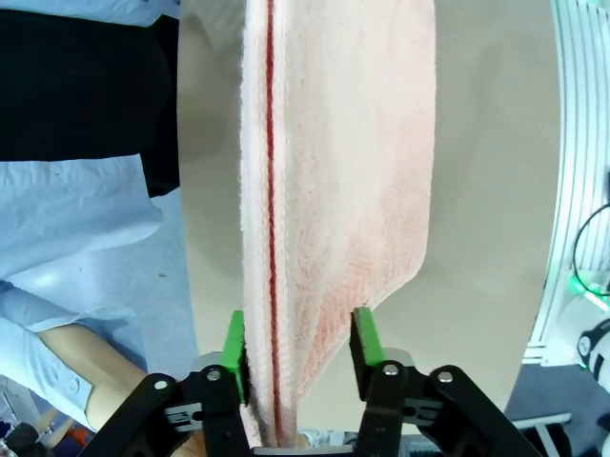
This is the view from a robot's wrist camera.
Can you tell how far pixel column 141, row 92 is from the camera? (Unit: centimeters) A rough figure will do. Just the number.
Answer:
43
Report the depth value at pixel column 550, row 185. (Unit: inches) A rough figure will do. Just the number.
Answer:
17
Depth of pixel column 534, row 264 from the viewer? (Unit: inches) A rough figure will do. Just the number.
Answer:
18
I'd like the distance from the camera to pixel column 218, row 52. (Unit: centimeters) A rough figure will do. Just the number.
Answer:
46
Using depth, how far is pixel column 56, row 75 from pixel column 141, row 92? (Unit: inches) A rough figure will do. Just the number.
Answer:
6
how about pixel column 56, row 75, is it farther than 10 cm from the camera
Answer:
yep
